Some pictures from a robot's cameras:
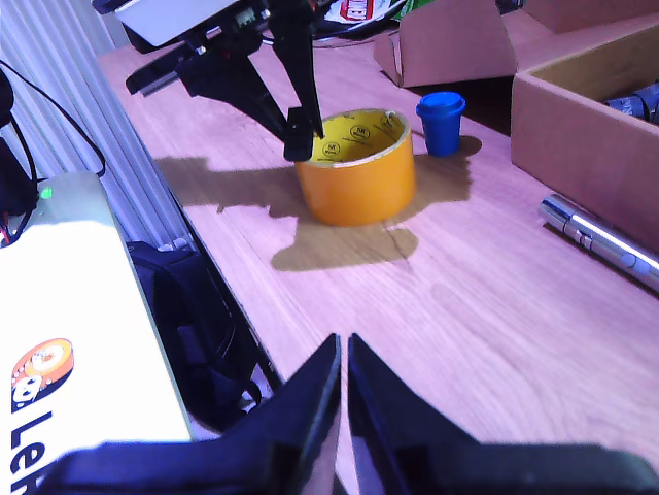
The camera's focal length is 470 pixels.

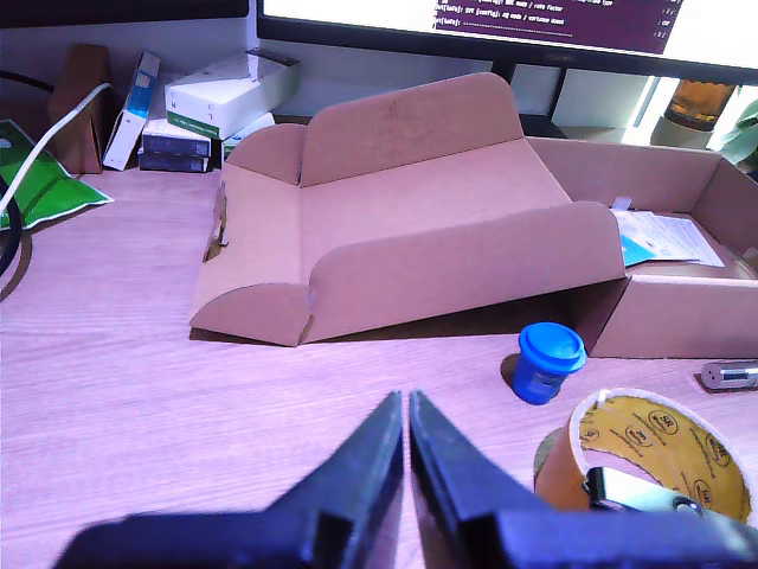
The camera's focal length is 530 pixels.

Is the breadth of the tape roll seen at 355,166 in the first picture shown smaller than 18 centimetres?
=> yes
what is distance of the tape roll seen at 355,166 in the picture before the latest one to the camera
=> 29.8 centimetres
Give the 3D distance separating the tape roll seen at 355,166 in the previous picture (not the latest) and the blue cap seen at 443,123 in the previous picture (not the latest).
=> 9.9 centimetres
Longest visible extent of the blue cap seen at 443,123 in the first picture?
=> 4.9 centimetres
